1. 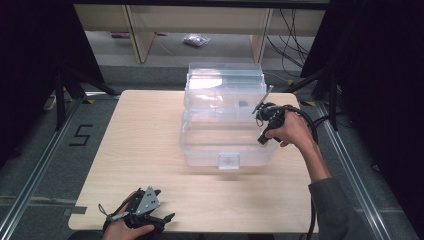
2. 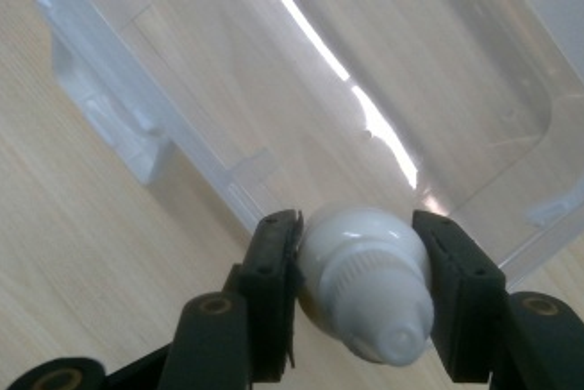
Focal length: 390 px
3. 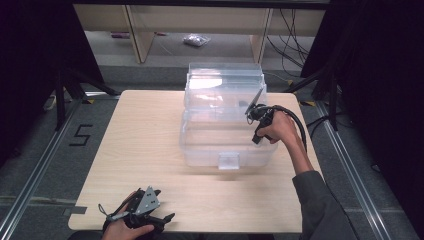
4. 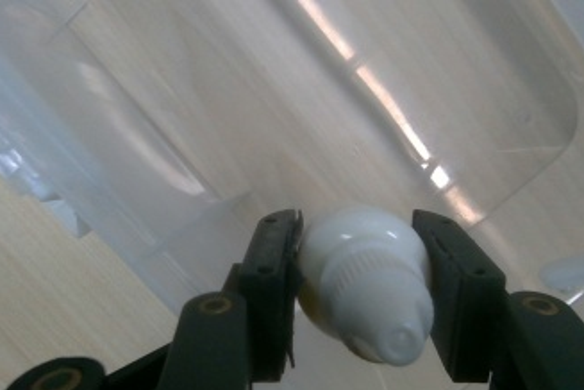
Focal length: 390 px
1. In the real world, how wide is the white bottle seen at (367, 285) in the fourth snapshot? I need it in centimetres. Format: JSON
{"estimate_cm": 2.8}
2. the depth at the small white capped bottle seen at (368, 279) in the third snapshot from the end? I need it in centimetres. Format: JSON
{"estimate_cm": 7.3}
